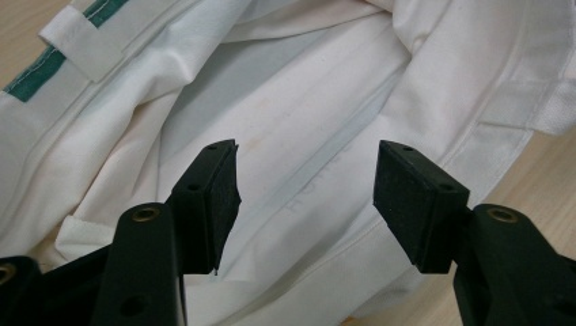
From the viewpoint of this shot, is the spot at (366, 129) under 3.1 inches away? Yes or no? no
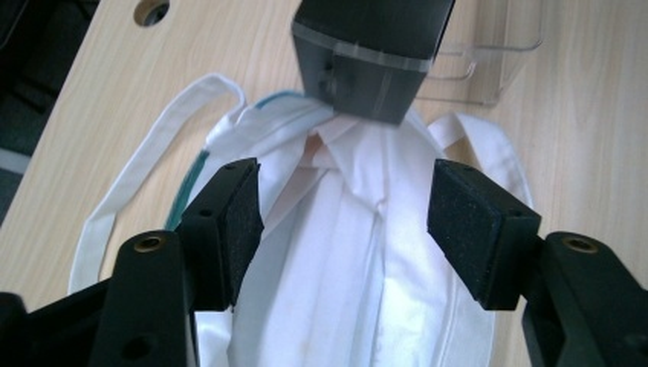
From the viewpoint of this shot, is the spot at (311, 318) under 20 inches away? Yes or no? yes
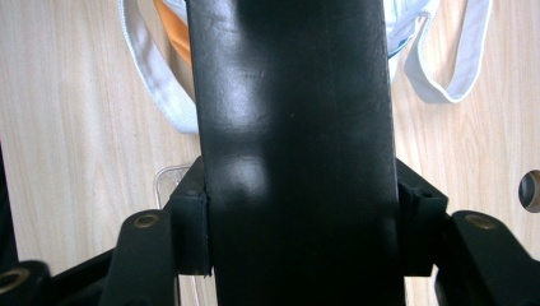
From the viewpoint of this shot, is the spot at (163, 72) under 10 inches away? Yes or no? yes
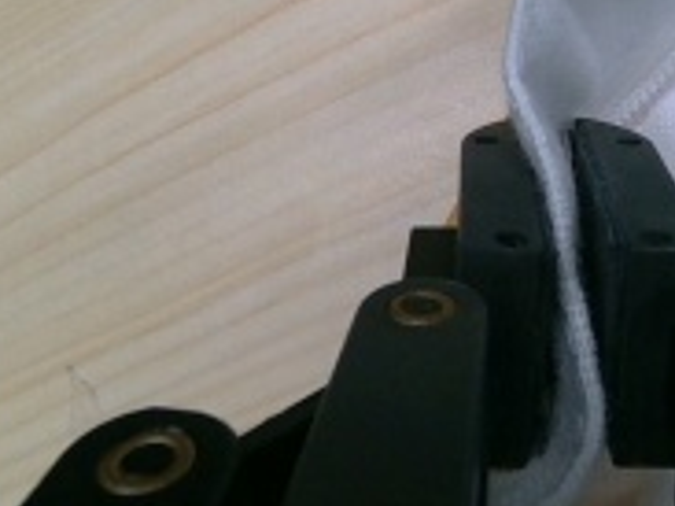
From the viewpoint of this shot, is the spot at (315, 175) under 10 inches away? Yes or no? yes
